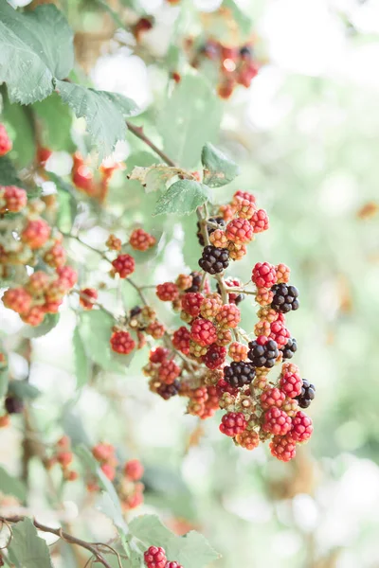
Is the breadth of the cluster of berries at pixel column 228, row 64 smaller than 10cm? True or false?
true
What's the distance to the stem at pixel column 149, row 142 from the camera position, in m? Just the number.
0.540
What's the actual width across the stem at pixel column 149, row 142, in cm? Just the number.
0.4
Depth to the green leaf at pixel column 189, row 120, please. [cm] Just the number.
57.3
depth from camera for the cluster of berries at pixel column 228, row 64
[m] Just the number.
0.760
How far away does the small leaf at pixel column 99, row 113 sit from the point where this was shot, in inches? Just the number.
18.9
